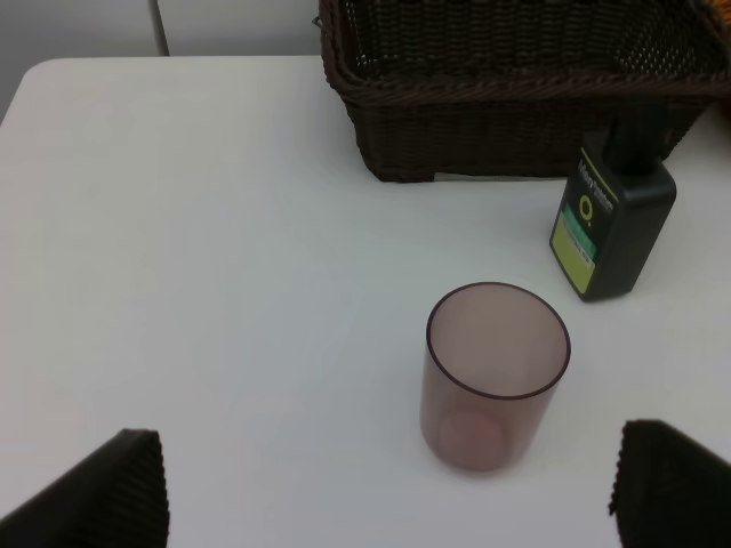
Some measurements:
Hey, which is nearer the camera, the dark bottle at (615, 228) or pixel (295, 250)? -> the dark bottle at (615, 228)
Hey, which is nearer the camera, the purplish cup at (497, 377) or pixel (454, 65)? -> the purplish cup at (497, 377)
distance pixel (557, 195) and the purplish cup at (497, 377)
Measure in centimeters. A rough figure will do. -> approx. 19 centimeters
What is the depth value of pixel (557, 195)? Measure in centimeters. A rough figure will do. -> approx. 53 centimeters
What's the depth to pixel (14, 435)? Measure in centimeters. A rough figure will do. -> approx. 39 centimeters
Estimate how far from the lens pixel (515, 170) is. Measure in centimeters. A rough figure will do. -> approx. 53 centimeters
